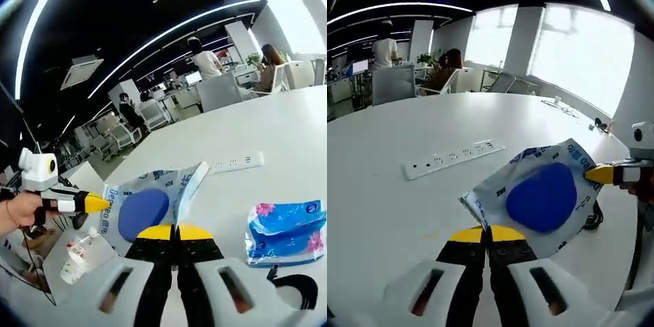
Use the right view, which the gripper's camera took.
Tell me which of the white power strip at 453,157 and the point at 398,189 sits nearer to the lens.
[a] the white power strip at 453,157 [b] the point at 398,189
[b]
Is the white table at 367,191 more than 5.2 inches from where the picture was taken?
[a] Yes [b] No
[a]
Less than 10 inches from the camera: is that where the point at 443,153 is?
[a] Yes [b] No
[b]
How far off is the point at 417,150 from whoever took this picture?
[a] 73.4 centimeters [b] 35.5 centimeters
[b]
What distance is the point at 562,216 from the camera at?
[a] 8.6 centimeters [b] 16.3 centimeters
[b]
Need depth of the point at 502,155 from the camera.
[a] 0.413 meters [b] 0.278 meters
[a]
